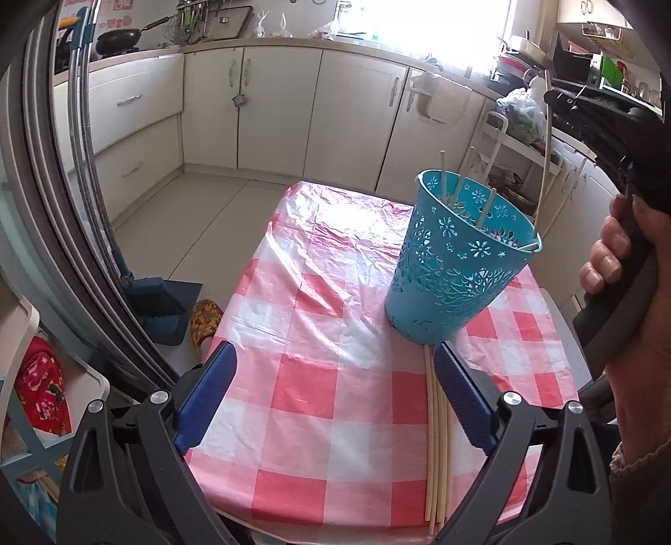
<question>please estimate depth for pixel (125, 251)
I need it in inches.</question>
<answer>32.1 inches</answer>
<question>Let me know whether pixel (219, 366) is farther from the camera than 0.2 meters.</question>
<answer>No</answer>
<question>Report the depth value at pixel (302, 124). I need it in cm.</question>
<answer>104.4 centimeters</answer>
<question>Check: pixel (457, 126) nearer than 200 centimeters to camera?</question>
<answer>Yes</answer>
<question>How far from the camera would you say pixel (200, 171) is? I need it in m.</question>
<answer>1.263 meters</answer>
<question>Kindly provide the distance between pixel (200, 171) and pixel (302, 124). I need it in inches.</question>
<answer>26.3 inches</answer>
